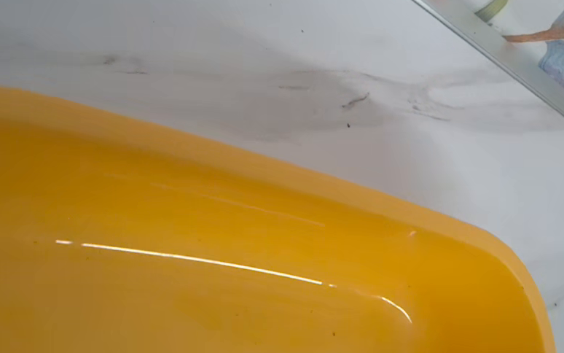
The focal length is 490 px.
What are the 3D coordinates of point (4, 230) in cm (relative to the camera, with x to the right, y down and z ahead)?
(-8.6, 1.6, 17.9)

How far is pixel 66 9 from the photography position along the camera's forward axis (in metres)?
0.208

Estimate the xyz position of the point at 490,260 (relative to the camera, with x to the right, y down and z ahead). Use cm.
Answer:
(8.3, 3.1, 18.3)

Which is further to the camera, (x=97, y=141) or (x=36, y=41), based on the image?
(x=36, y=41)

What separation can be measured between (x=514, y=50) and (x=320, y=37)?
18.3cm

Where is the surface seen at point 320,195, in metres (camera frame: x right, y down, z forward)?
(0.014, 0.005, 0.156)

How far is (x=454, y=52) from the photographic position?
0.299 meters

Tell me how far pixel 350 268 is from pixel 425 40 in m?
0.150

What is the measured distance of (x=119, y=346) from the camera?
0.187 meters

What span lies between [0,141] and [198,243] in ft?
0.262

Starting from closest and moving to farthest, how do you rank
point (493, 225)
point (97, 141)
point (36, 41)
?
point (97, 141) < point (36, 41) < point (493, 225)

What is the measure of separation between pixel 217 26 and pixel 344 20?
72 mm

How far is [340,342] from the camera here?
220 millimetres

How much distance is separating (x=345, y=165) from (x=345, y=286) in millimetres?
57

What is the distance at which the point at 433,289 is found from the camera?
8.46 inches

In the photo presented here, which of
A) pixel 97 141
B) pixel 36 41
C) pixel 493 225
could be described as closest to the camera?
pixel 97 141

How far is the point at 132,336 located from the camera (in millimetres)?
189

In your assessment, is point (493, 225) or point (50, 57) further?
point (493, 225)

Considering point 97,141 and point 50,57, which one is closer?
point 97,141

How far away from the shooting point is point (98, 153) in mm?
139

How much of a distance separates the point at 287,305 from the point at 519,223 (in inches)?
6.71

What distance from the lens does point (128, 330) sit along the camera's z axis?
0.619ft

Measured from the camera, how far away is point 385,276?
0.717 ft
